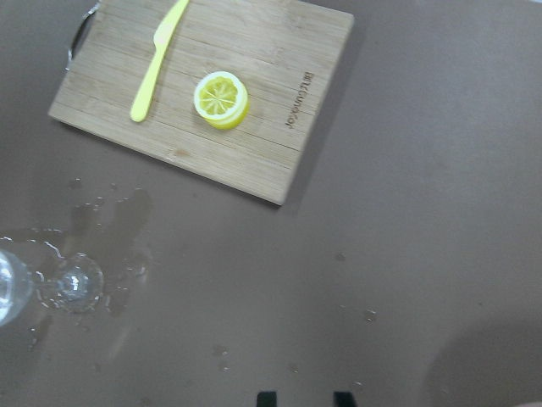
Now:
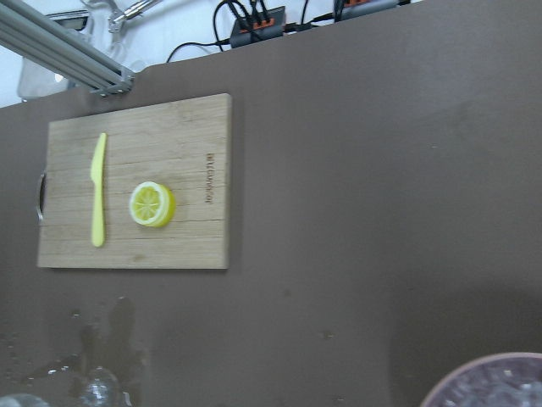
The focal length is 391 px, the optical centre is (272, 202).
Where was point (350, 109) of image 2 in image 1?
[483, 91]
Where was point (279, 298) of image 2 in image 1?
[327, 257]
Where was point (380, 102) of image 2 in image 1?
[519, 97]
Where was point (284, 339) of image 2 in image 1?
[317, 301]
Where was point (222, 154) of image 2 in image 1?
[323, 79]
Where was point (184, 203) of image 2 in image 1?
[258, 115]
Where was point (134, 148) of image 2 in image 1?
[219, 29]
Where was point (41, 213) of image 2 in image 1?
[71, 55]
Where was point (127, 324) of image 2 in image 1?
[136, 220]
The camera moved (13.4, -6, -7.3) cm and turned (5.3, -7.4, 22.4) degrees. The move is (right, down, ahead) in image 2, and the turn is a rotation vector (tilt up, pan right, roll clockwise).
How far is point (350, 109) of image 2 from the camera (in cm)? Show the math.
Same point in image 1: (483, 91)
Lens distortion: small
Corrected for the turn = (483, 91) rotated by (-5.3, 7.4, -22.4) degrees = (488, 38)
Disparity in x = 488 − 350 = 138 px
Pixels from centre = 488 − 272 = 216 px
Depth = (focal length × move right − pixels from centre × move ahead) ÷ disparity = (391 × 13.4 − 216 × (-7.3)) ÷ 138 = (5239.4 − (-1576.8)) ÷ 138 = 6816.2 ÷ 138 = 49.4 cm
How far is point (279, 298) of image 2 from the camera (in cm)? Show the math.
Same point in image 1: (327, 257)
Lens distortion: small
Corrected for the turn = (327, 257) rotated by (-5.3, 7.4, -22.4) degrees = (405, 259)
Disparity in x = 405 − 279 = 126 px
Pixels from centre = 405 − 272 = 133 px
Depth = (focal length × move right − pixels from centre × move ahead) ÷ disparity = (391 × 13.4 − 133 × (-7.3)) ÷ 126 = (5239.4 − (-970.9)) ÷ 126 = 6210.3 ÷ 126 = 49.3 cm
